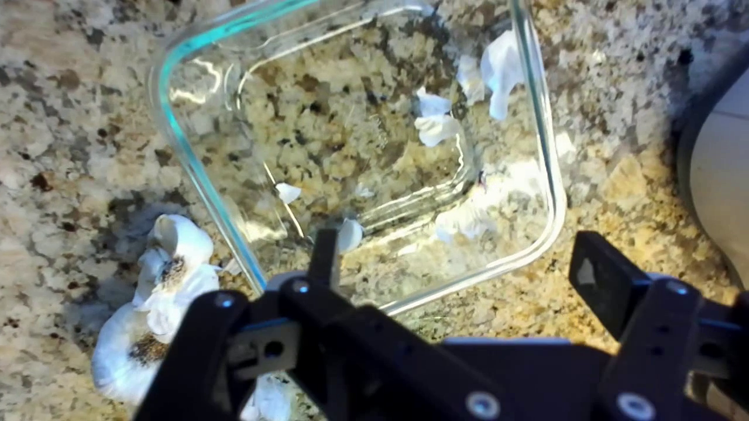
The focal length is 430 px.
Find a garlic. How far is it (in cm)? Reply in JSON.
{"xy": [500, 59], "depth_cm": 24.8}
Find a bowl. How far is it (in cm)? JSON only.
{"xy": [295, 83], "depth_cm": 23.7}
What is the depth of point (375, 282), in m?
0.295
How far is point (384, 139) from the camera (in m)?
0.257
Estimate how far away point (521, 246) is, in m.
0.302
